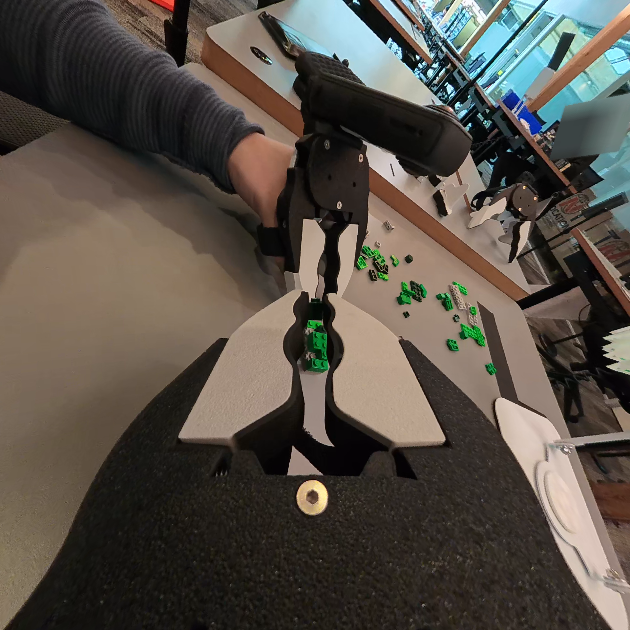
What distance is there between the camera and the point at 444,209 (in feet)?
1.63

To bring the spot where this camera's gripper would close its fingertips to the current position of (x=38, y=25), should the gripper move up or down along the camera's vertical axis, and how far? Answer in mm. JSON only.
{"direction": "up", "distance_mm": 182}

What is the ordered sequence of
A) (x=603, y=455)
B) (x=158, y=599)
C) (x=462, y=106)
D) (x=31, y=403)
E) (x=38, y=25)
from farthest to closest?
(x=462, y=106)
(x=603, y=455)
(x=38, y=25)
(x=31, y=403)
(x=158, y=599)

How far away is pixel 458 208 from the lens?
0.59 m

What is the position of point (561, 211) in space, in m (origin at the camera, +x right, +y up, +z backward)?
(3.993, 1.682, -4.280)

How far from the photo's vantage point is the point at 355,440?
6.9 cm

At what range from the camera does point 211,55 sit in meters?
0.35

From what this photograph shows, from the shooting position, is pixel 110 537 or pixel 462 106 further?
pixel 462 106

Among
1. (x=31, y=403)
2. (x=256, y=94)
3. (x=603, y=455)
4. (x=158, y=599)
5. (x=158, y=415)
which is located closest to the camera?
(x=158, y=599)

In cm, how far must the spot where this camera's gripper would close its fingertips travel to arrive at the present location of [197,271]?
12.5

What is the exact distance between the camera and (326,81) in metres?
0.17

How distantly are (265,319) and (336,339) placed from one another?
2.9 centimetres

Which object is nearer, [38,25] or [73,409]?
[73,409]

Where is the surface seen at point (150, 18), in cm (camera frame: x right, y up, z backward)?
(-95.0, 171.5, -152.9)

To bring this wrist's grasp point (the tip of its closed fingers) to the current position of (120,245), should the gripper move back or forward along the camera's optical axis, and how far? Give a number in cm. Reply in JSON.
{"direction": "forward", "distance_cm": 5.1}

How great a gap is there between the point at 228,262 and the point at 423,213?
15.28 inches

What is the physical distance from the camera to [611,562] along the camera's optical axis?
1.109 feet

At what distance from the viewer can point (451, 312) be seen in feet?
1.37

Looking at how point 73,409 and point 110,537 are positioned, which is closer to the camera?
point 110,537

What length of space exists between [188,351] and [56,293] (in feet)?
0.27

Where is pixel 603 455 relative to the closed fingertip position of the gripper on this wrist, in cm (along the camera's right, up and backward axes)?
(226.5, -111.3, -193.1)

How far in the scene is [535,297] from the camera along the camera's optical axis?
200.4 cm

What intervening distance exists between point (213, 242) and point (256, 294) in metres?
0.06

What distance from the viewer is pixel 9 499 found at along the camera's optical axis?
0.12 m

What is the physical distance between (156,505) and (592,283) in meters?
2.21

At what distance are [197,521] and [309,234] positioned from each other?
18.6 cm

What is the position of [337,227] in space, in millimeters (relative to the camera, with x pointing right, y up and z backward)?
(20, 77, -232)
